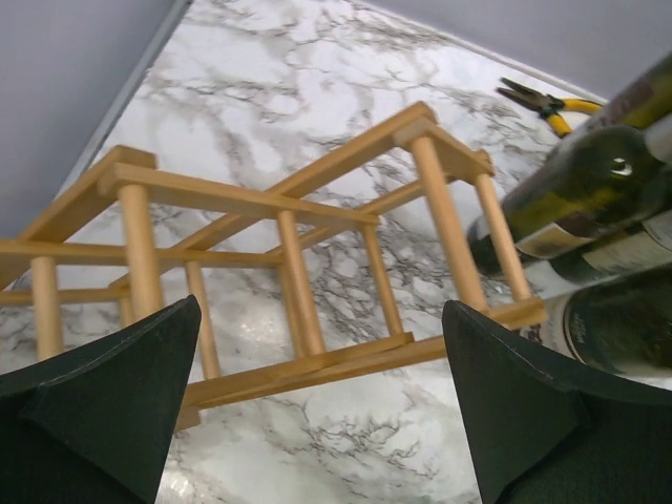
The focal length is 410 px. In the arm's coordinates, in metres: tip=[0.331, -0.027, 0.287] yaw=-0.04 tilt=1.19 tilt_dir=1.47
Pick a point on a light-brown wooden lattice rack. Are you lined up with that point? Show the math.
Light-brown wooden lattice rack: at (242, 197)
Where the gripper would land if lowered vertically: (299, 341)
Offset right in the picture ≈ -0.038 m
Offset up in the picture ≈ 0.079 m
Picture right, in the arm's axes = (cos(yaw), sin(yaw)) = (cos(-0.04), sin(-0.04)) = (0.999, -0.040)
Picture up, in the arm's axes = (-sin(yaw), cos(yaw)) = (0.040, 0.999)
Move = offset right × picture right + offset up × picture up = -0.038 × (0.999, -0.040) + 0.079 × (0.040, 0.999) = (-0.035, 0.080) m
Target = tip + move = (0.331, -0.027) + (-0.035, 0.080) = (0.296, 0.053) m
Distance to move = √((-0.035)² + 0.080²) = 0.087 m
Lined up (within 0.02 m)? 0.087 ≥ 0.02, so no
